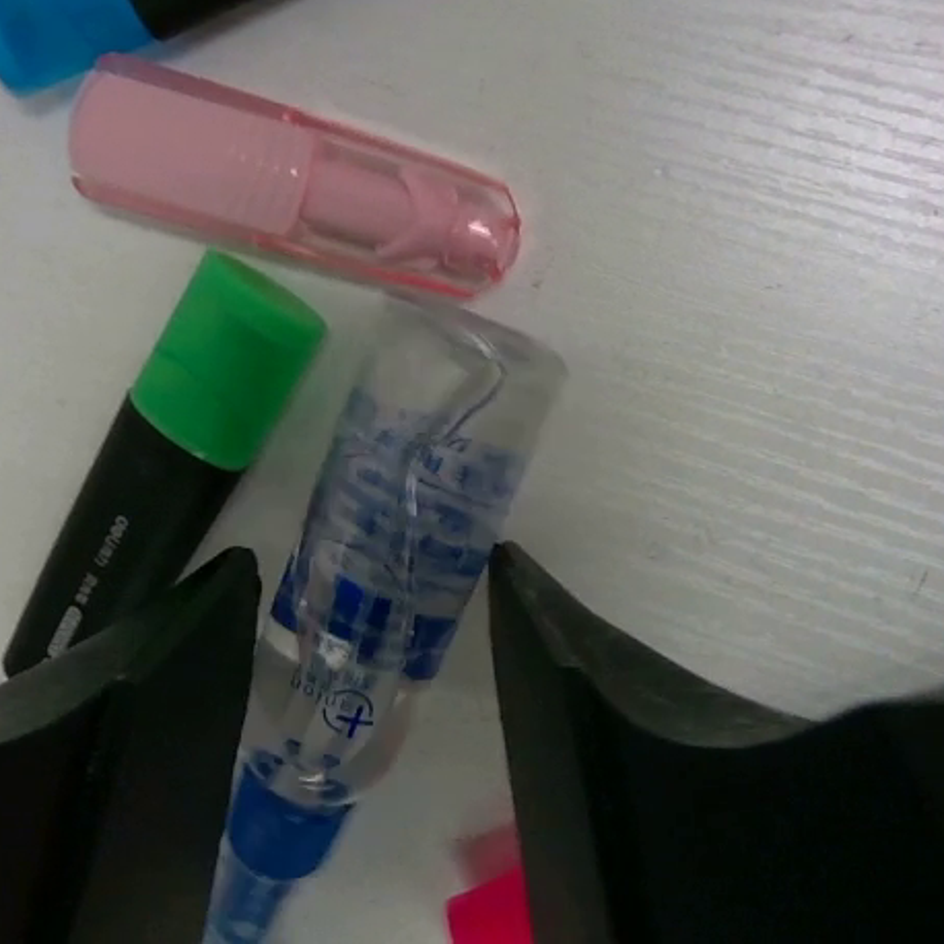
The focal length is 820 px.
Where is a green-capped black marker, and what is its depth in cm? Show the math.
Position in the image: (240, 341)
Opposite edges: (99, 454), (215, 518)
Size in the image = sqrt((215 - 99)^2 + (518 - 454)^2) = 132 px
Real size ≈ 2.5 cm
Depth = focal length * real size / size in the image = 820 * 2.5 / 132 = 15.5 cm
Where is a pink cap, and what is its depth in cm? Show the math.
Position in the image: (176, 149)
Opposite edges: (72, 115), (514, 258)
Size in the image = sqrt((514 - 72)^2 + (258 - 115)^2) = 465 px
Real size ≈ 8.4 cm
Depth = focal length * real size / size in the image = 820 * 8.4 / 465 = 14.8 cm
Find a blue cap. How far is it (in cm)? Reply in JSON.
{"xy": [48, 15], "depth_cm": 14.3}
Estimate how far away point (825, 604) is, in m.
0.138
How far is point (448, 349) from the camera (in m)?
0.128
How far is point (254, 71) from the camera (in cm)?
14.9
